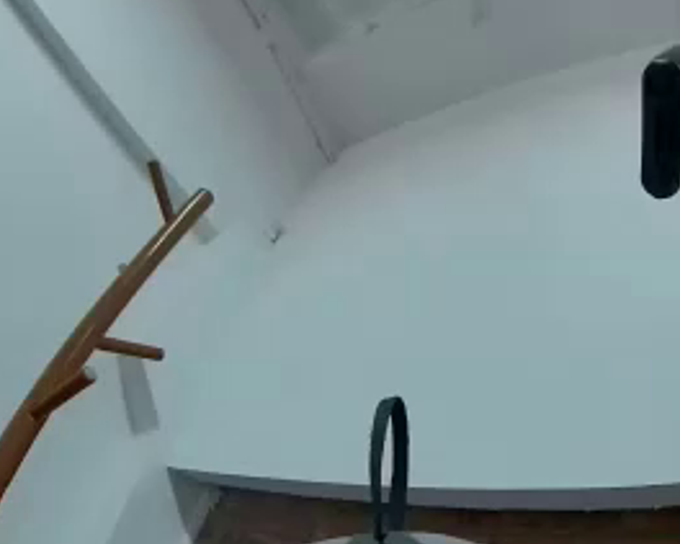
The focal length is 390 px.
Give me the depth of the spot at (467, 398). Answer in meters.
0.542m
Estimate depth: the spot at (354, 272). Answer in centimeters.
101.1cm
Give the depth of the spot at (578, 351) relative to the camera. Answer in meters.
0.499m
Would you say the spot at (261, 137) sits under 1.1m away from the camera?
no
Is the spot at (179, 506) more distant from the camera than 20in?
yes
